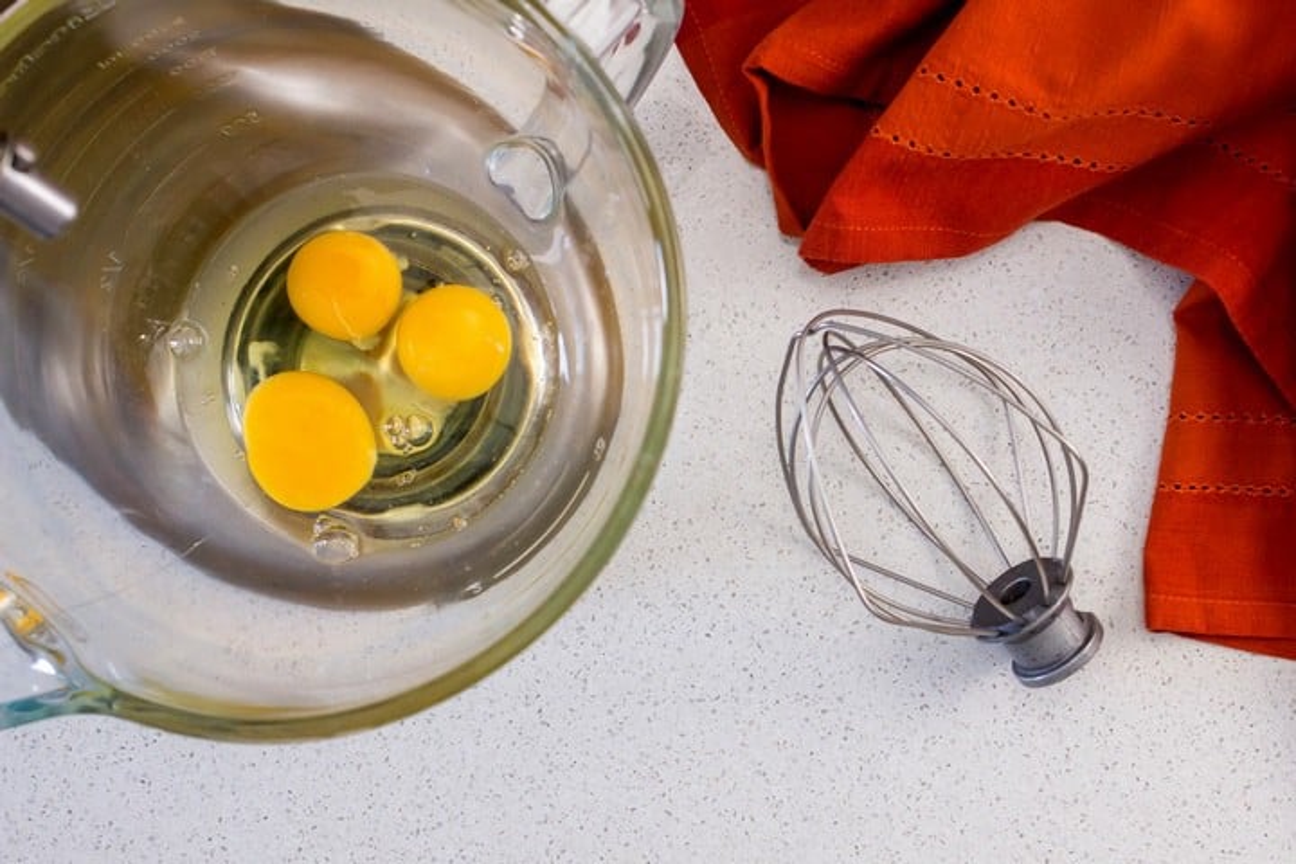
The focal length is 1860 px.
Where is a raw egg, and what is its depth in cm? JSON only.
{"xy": [308, 441], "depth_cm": 58.5}
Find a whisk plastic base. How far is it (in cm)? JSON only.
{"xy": [1043, 627], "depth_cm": 63.8}
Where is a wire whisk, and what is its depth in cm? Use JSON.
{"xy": [935, 486], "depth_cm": 68.1}
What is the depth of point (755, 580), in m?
0.67
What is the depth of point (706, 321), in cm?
67.8
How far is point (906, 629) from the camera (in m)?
0.68
